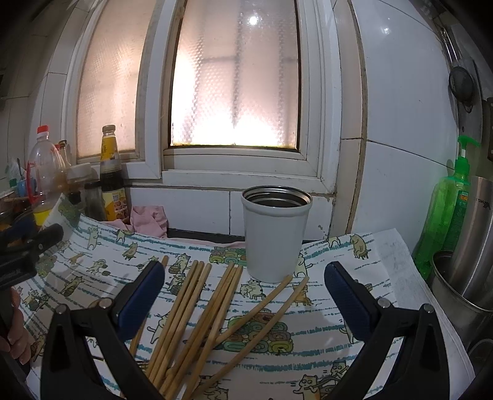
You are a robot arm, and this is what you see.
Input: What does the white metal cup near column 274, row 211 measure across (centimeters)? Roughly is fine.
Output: about 7 cm
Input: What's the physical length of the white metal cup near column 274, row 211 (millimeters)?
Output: about 135 mm
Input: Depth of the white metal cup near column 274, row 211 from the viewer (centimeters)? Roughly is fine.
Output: about 19 cm
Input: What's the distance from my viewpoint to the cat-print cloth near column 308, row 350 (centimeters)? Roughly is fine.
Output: about 14 cm
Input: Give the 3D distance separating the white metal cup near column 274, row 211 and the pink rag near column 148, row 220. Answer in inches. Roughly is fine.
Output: about 11 in
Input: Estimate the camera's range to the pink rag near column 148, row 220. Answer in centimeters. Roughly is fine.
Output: about 35 cm
